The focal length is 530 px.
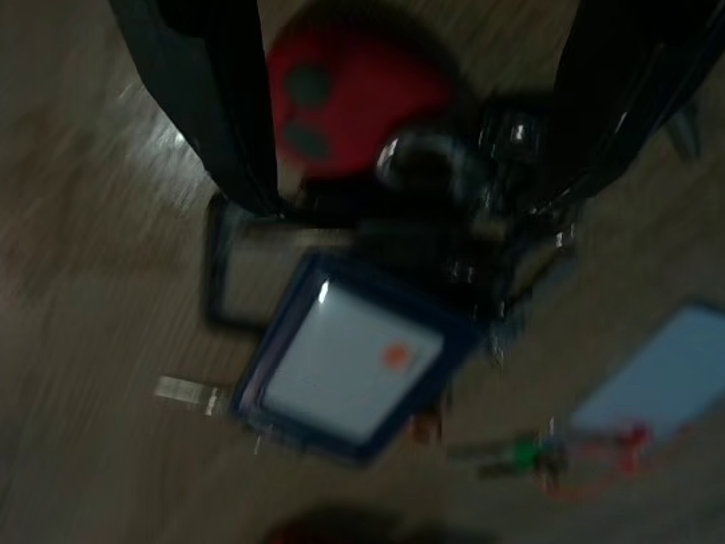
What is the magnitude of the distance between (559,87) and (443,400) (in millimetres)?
186

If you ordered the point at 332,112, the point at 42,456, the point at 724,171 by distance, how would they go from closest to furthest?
the point at 332,112 → the point at 724,171 → the point at 42,456

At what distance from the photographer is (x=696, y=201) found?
0.569 ft

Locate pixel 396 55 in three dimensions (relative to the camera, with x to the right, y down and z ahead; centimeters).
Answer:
(0.8, -5.4, 13.1)

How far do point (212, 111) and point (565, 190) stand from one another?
2.36 inches

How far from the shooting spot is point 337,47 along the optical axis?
12.9 centimetres

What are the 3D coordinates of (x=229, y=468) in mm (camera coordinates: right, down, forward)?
(-76, 112, 302)

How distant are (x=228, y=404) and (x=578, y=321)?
166 mm

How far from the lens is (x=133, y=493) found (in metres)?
0.33

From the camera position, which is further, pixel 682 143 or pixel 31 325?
pixel 31 325

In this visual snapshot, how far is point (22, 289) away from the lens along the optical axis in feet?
0.67

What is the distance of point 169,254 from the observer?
0.626 ft

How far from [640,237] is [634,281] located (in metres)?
0.02

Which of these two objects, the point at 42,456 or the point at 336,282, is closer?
the point at 336,282

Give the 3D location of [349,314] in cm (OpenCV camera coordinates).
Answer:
(-0.5, 1.6, 19.4)

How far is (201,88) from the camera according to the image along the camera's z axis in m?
0.07

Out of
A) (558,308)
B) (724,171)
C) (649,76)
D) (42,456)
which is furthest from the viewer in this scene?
(42,456)

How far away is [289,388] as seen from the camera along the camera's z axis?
223mm

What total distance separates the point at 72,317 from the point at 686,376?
26.7cm

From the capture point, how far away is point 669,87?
0.229 feet

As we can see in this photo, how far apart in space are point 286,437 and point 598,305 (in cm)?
14.9

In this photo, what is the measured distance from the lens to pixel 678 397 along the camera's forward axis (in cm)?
24.8

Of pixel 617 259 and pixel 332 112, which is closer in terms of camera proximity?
pixel 332 112
